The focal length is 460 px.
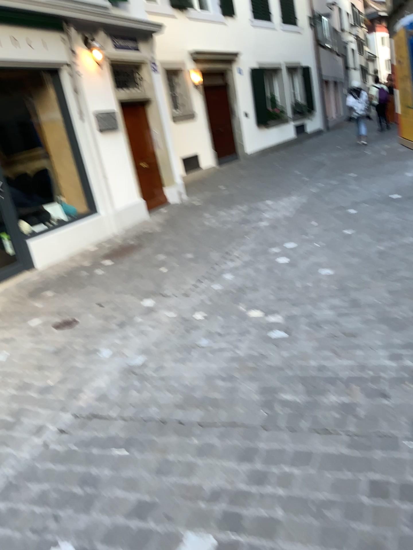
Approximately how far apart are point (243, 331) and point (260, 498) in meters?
1.46

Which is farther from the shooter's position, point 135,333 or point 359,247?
point 359,247

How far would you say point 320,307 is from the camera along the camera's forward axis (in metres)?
3.09

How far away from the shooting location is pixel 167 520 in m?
1.63

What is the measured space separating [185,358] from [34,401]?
36.5 inches

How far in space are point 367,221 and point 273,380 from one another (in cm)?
297

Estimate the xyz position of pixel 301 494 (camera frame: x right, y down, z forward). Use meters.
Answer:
(0.33, 0.79, 1.60)

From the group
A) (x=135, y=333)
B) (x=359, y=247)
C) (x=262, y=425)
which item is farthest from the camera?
(x=359, y=247)

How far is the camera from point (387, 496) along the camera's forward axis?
151cm

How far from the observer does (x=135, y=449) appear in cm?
209

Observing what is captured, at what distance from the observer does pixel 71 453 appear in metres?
2.18

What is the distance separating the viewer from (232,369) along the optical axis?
2.57 m

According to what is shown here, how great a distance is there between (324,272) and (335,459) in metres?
2.15

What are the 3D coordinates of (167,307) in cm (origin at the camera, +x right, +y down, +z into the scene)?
(-31, 32, 381)

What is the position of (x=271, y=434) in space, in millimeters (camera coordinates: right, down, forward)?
(279, 704, 1960)

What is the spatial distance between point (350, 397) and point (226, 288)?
6.48 ft

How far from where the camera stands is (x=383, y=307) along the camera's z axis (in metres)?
2.86

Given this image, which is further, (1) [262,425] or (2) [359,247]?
(2) [359,247]

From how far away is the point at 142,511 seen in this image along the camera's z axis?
1.70m

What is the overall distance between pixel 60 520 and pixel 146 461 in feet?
1.29

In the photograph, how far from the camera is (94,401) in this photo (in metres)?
2.59

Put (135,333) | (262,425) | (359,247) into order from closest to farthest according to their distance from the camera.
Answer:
(262,425) < (135,333) < (359,247)
